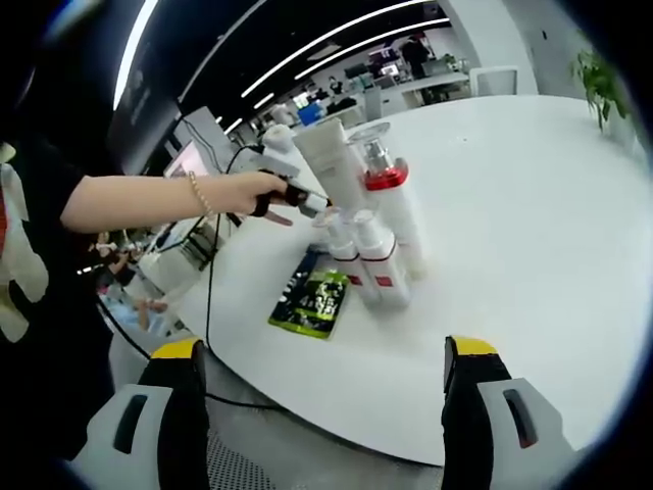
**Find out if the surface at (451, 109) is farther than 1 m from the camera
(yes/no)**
no

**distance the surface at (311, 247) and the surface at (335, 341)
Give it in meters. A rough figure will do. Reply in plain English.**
About 0.19 m.

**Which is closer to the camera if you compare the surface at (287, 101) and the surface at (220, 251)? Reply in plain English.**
The surface at (220, 251) is closer.

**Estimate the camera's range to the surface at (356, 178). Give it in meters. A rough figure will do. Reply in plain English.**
The camera is 0.19 m from the surface at (356, 178).

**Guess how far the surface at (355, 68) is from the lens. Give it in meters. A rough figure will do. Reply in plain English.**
Around 3.83 m.

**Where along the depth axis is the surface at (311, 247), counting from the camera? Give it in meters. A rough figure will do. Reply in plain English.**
The camera is 0.39 m from the surface at (311, 247).

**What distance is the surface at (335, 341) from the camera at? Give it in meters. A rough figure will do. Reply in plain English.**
Roughly 0.23 m.

